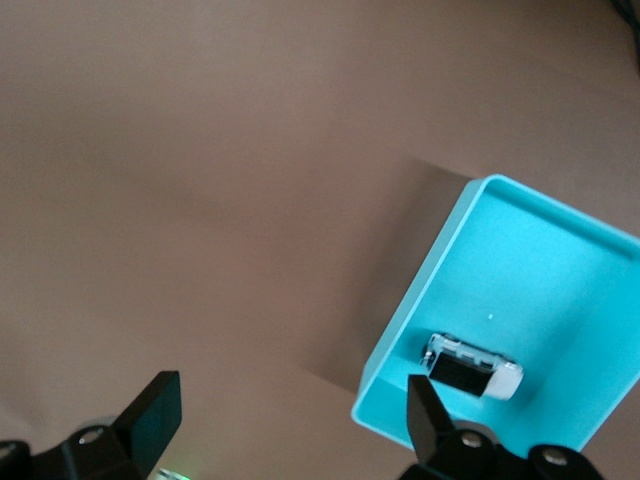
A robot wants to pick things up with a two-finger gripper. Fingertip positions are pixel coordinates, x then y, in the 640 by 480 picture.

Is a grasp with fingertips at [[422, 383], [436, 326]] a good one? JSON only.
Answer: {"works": false, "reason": "slips"}

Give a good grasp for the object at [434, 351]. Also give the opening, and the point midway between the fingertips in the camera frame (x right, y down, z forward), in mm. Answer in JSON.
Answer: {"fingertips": [[455, 392], [479, 338]], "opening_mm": 83, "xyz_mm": [188, 162, 501]}

